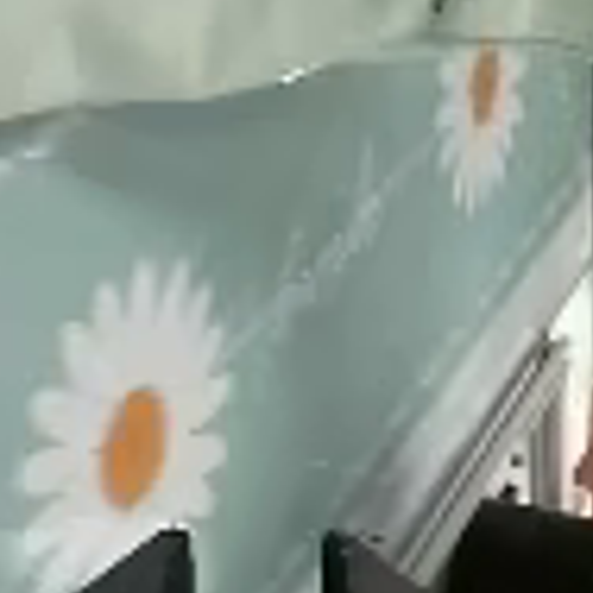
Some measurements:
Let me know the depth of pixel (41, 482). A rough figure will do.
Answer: 41cm
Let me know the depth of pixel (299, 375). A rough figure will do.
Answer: 56cm
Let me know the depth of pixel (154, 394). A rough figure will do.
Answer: 47cm
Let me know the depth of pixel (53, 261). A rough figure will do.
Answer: 41cm
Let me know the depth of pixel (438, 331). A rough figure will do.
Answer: 69cm
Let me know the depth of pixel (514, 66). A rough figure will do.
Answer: 74cm
